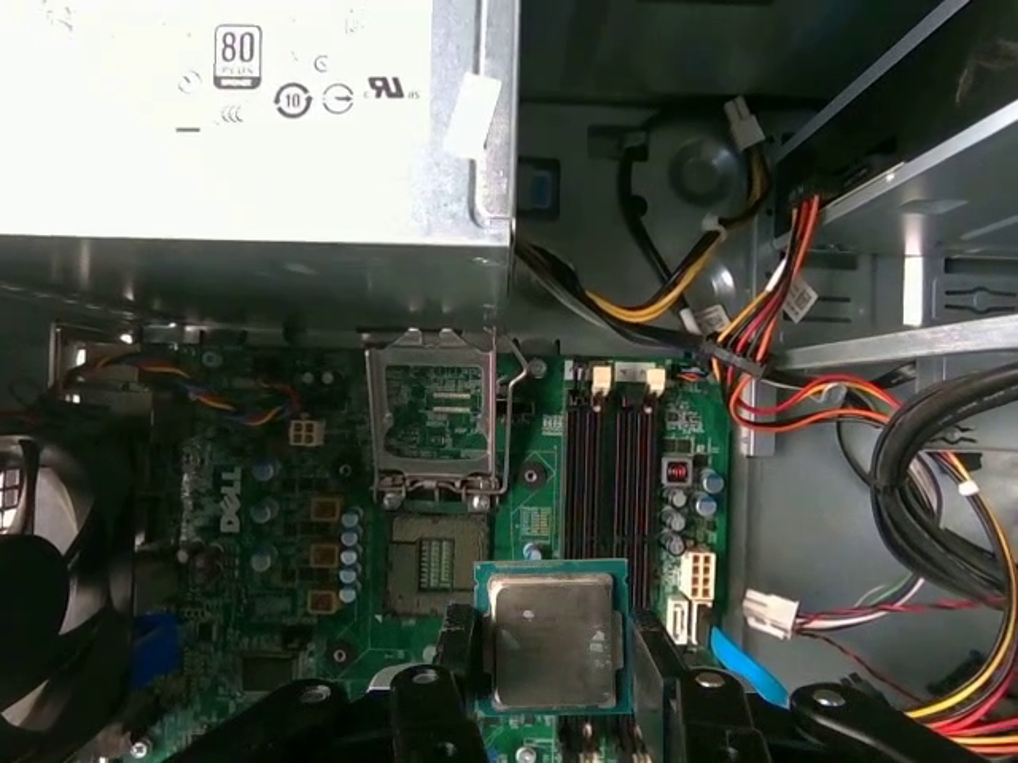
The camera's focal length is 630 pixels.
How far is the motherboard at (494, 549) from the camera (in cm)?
25.1
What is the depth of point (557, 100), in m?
0.264
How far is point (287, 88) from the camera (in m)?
0.114
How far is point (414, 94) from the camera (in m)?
0.114
